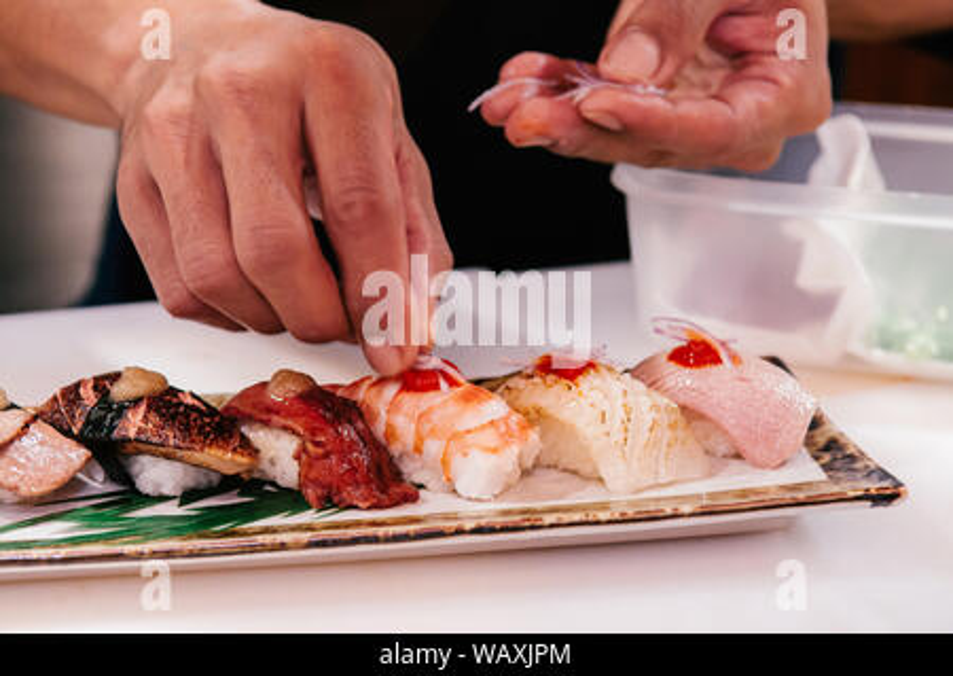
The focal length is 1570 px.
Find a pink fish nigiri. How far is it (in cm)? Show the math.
Location: (729, 397)
Endpoints: (657, 331), (801, 443)
Apparent size = sqrt((801 - 657)^2 + (443 - 331)^2) = 182 px
Physical size: about 5.5 cm
Distance from the camera = focal length * physical size / apparent size = 1570 * 5.5 / 182 = 47.4 cm
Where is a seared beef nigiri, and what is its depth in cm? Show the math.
Location: (318, 443)
Endpoints: (242, 390), (403, 503)
Apparent size = sqrt((403 - 242)^2 + (503 - 390)^2) = 197 px
Physical size: about 5.6 cm
Distance from the camera = focal length * physical size / apparent size = 1570 * 5.6 / 197 = 44.6 cm
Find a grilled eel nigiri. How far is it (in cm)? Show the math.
Location: (149, 422)
Endpoints: (51, 397), (255, 450)
Apparent size = sqrt((255 - 51)^2 + (450 - 397)^2) = 211 px
Physical size: about 5.9 cm
Distance from the camera = focal length * physical size / apparent size = 1570 * 5.9 / 211 = 43.9 cm
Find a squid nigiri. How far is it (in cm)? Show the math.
Location: (604, 424)
Endpoints: (507, 378), (708, 473)
Apparent size = sqrt((708 - 507)^2 + (473 - 378)^2) = 222 px
Physical size: about 6.5 cm
Distance from the camera = focal length * physical size / apparent size = 1570 * 6.5 / 222 = 46.0 cm
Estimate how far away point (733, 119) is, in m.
0.530
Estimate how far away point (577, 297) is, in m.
0.630
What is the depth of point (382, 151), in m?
0.436
